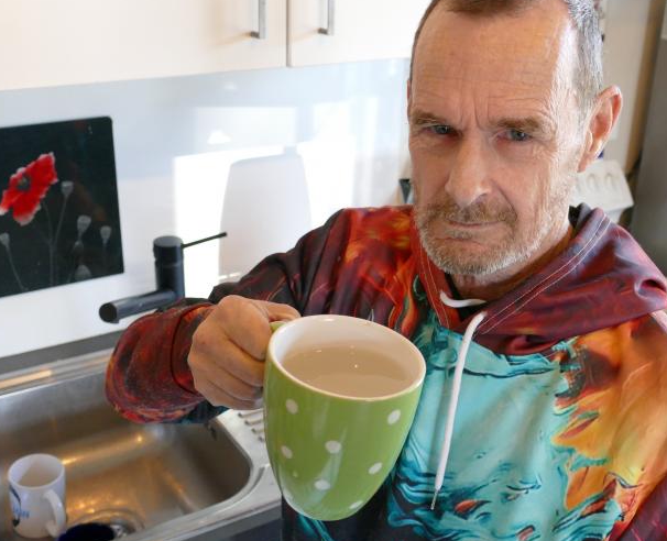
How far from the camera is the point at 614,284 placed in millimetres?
842

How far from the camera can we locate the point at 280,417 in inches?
23.7

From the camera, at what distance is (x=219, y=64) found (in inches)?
45.5

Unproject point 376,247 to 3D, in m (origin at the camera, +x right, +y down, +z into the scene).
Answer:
(0.05, -0.03, 1.01)

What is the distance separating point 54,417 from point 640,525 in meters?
1.10

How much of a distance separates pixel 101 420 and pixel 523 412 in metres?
0.98

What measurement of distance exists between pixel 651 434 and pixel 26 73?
0.82m

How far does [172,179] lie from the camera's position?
1.54 metres

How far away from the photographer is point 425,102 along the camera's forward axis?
83 centimetres

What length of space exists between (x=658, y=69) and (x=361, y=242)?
131 cm

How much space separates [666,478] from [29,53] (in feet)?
2.82

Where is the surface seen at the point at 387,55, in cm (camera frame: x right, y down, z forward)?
(9, -34, 131)

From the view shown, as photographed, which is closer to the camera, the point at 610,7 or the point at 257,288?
the point at 257,288

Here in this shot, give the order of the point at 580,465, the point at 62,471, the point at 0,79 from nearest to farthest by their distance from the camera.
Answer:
the point at 580,465 → the point at 0,79 → the point at 62,471

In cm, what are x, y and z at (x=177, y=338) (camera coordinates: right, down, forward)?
(-17, 8, 91)

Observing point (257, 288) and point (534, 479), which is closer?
point (534, 479)

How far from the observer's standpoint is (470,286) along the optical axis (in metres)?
0.93

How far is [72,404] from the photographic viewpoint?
154cm

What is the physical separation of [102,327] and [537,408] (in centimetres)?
98

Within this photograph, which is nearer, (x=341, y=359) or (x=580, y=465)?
(x=341, y=359)

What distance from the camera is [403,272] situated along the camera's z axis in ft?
3.22

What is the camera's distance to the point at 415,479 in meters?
0.89

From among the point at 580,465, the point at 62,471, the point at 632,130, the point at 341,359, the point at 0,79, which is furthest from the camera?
the point at 632,130
